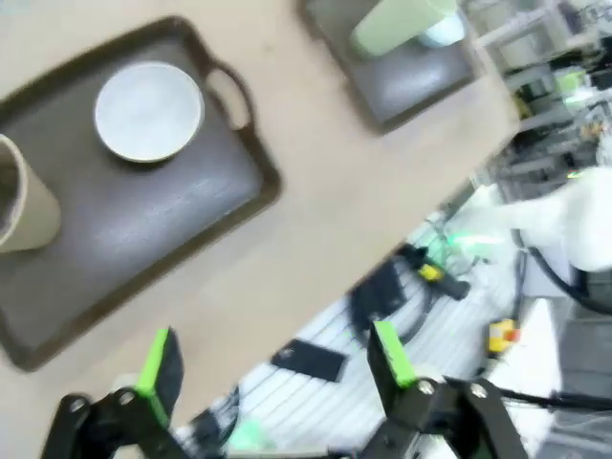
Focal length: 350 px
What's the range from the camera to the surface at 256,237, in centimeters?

Roughly 42.8 cm.

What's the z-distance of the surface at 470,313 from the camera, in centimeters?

Roughly 82.1 cm.

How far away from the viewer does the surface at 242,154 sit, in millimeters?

Roughly 419 mm.

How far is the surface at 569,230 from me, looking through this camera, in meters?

Roughly 0.560 m.

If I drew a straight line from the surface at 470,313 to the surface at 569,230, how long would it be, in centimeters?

Roughly 35.2 cm.

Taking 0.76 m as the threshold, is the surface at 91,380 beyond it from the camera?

Nope.

